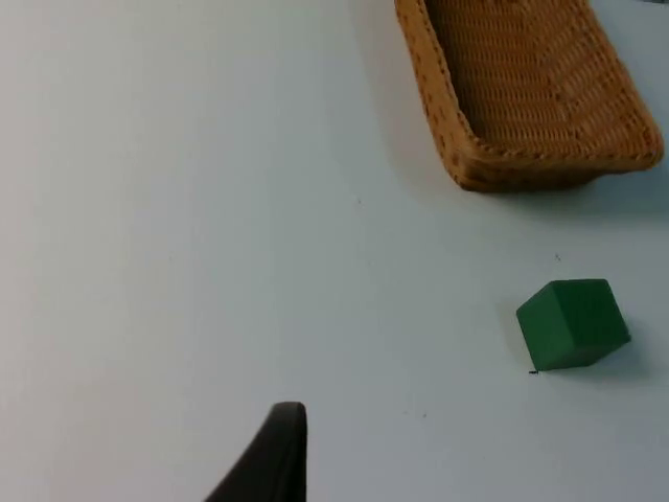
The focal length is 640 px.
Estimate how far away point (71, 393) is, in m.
0.385
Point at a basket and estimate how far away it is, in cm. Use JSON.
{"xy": [533, 105], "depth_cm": 63.0}
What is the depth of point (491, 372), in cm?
46.9
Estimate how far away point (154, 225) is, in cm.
45.8
